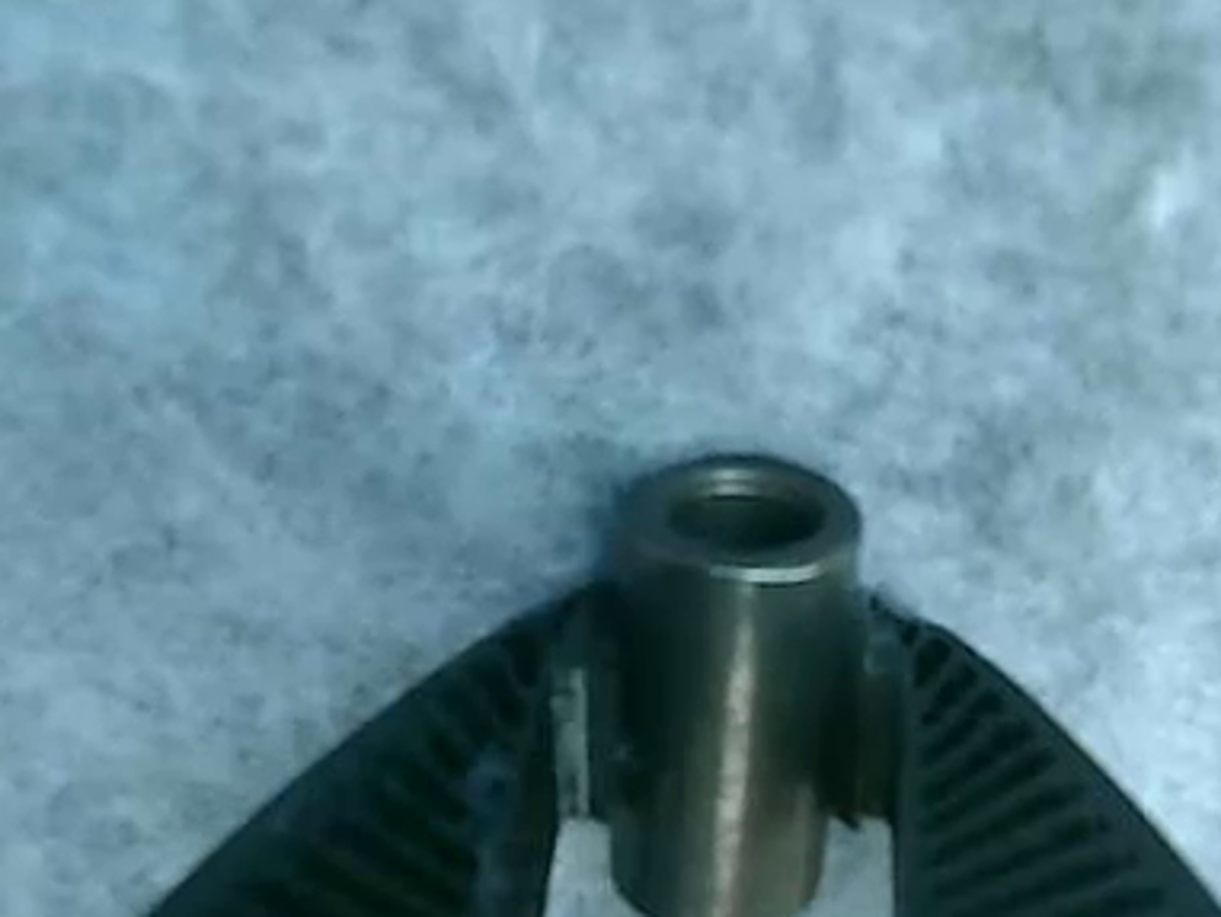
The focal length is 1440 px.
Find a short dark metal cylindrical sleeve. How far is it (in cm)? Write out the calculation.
Location: (730, 720)
Edges: (618, 696), (848, 696)
Apparent span = 848 - 618 = 230 px
Physical span: about 1.7 cm
Depth = focal length * physical span / apparent span = 1440 * 1.7 / 230 = 10.6 cm
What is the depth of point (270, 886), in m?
0.09
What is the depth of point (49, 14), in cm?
9.8
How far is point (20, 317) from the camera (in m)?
0.11
